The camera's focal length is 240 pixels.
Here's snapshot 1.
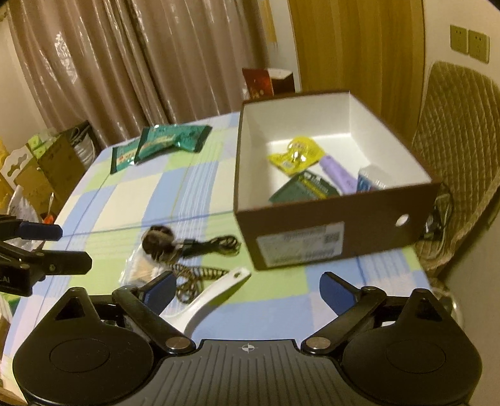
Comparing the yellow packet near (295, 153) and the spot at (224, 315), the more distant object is the yellow packet near (295, 153).
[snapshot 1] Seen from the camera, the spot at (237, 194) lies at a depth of 26.3 centimeters.
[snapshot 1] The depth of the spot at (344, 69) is 64.7 centimeters.
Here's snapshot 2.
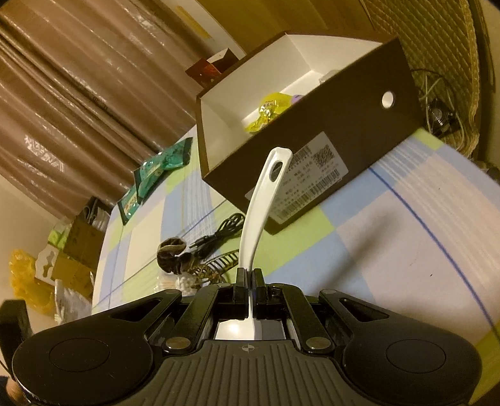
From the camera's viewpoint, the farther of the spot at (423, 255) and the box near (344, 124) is the box near (344, 124).
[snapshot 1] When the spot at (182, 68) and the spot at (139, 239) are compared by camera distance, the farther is the spot at (182, 68).
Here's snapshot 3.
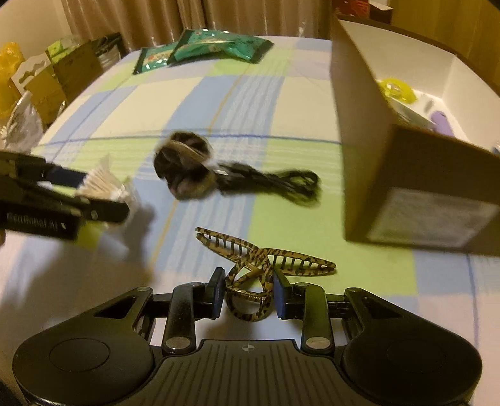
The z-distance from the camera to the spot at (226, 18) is 111.3 centimeters.
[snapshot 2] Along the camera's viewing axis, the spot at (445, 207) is 16.7 centimeters out.
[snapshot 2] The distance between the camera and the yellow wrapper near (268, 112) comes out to 43.7 centimeters.
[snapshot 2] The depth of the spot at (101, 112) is 125.2 centimeters.
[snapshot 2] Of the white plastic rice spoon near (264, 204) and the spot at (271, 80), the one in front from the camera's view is the white plastic rice spoon near (264, 204).
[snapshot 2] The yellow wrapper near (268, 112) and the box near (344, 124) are 25.4 centimeters apart.
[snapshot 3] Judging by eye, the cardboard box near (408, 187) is 11.7 centimeters from the camera.
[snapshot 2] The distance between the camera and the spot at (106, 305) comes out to 47.3 centimeters.
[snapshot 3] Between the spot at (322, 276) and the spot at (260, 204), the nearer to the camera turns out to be the spot at (322, 276).
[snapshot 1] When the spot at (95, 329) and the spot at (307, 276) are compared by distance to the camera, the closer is the spot at (95, 329).
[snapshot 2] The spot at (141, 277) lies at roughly 43.7 centimeters from the camera.
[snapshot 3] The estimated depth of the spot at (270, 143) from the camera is 26.3 centimeters.
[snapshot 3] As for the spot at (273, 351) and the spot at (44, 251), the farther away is the spot at (44, 251).
